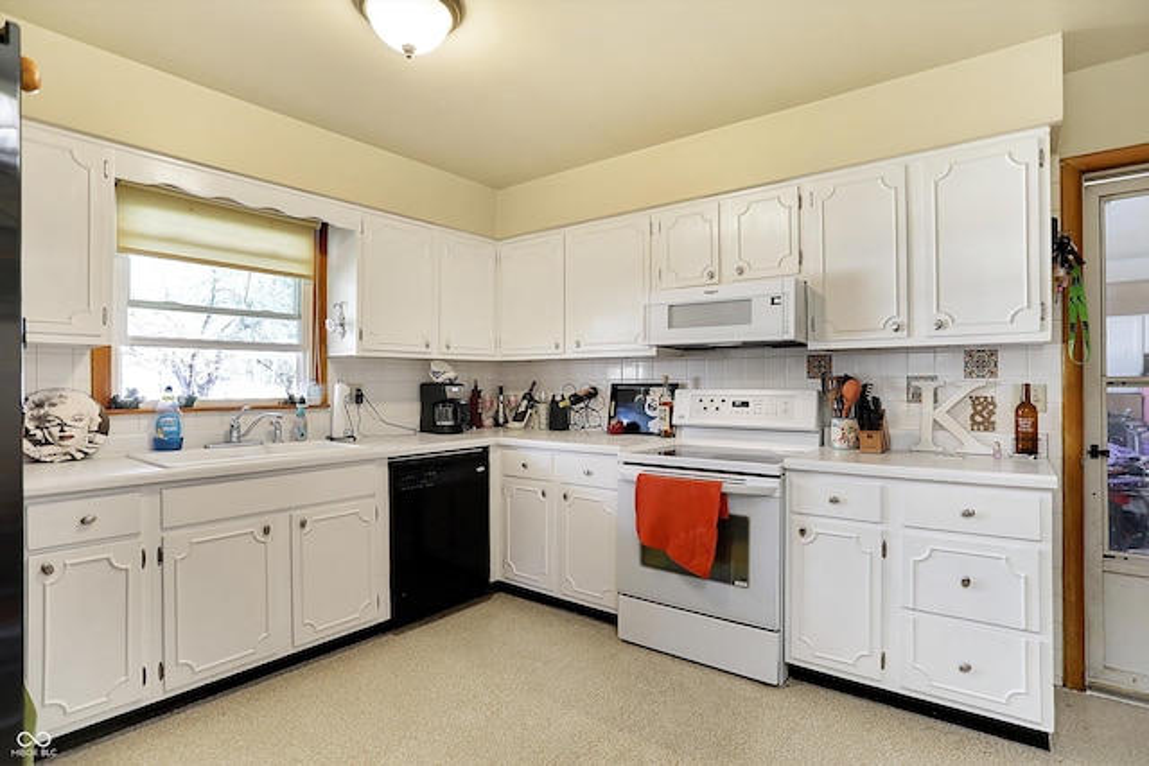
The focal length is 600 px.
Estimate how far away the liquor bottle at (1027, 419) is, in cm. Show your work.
Endpoints: (1026, 383), (1026, 455)
Physical size ≈ 29.2 cm
Size in pixels = 455 − 383 = 72 px
Distance = focal length × physical size / size in pixels = 600 × 29.2 / 72 = 243.3 cm
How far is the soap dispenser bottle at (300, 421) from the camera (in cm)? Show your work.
Endpoints: (299, 398), (299, 441)
Physical size ≈ 22.0 cm
Size in pixels = 441 − 398 = 43 px
Distance = focal length × physical size / size in pixels = 600 × 22.0 / 43 = 307.0 cm
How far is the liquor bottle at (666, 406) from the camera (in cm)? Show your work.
Endpoints: (666, 375), (664, 436)
Physical size ≈ 34.2 cm
Size in pixels = √((666 − 664)² + (436 − 375)²) = 61 px
Distance = focal length × physical size / size in pixels = 600 × 34.2 / 61 = 336.4 cm
